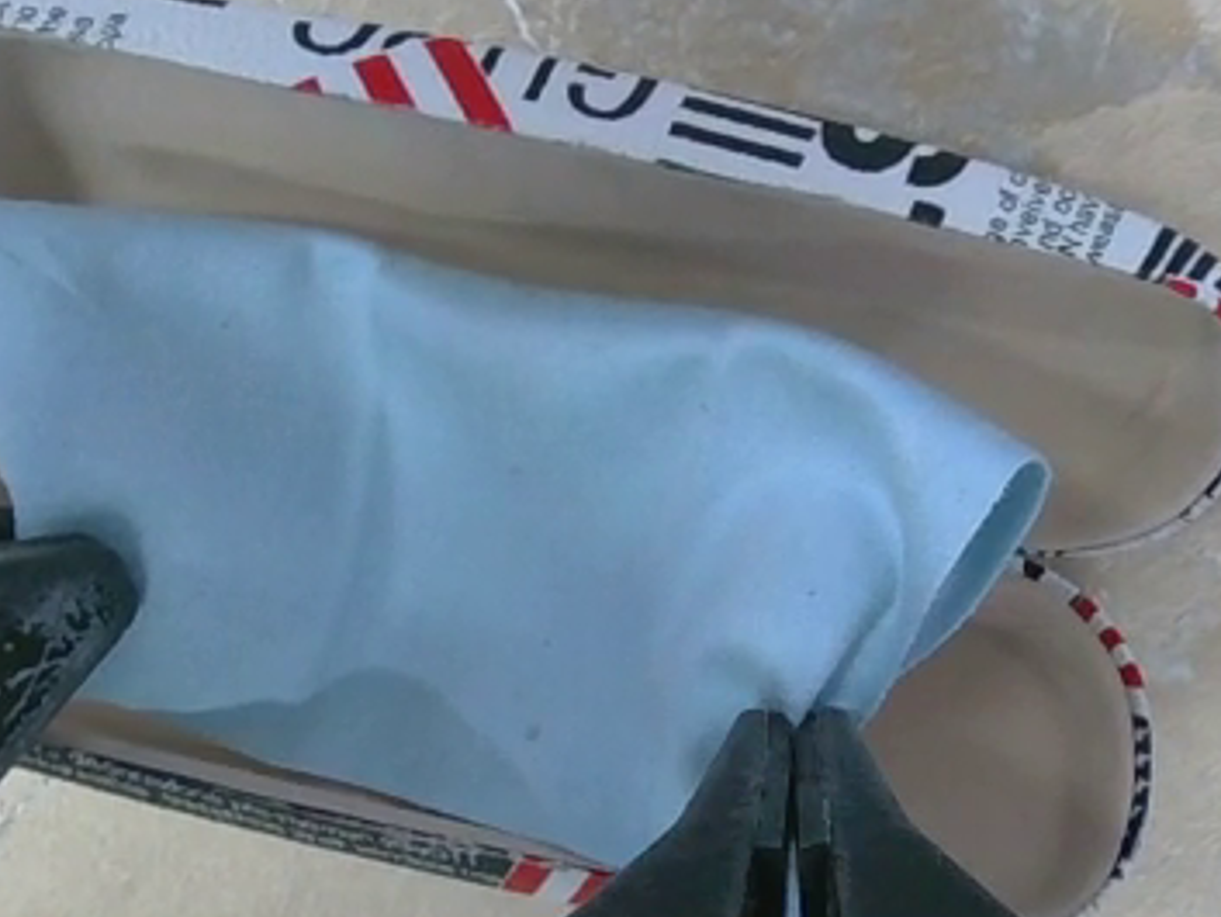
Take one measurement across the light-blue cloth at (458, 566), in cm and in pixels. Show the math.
Real size ≈ 6.0 cm
Edges: (413, 797), (515, 284)
Size in the image = √((515 − 413)² + (797 − 284)²) = 523 px
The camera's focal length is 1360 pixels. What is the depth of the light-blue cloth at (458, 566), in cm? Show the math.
Depth = focal length × real size ÷ size in the image = 1360 × 6.0 ÷ 523 = 15.6 cm
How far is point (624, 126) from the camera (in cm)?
13.8
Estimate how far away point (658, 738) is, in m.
0.15
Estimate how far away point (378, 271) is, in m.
0.15
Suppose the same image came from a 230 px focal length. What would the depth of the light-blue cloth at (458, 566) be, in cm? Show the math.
Depth = focal length × real size ÷ size in the image = 230 × 6.0 ÷ 523 = 2.6 cm
